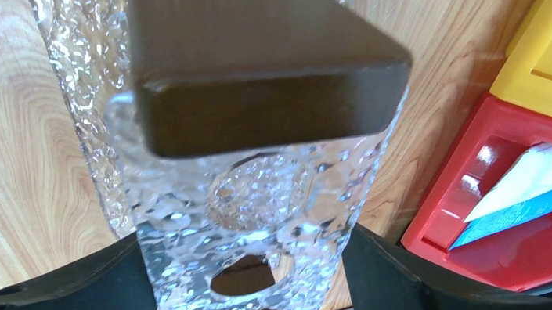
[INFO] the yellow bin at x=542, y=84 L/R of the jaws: right
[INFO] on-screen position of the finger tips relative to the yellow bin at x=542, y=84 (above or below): below
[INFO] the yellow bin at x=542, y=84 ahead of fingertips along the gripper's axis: 4.8 cm
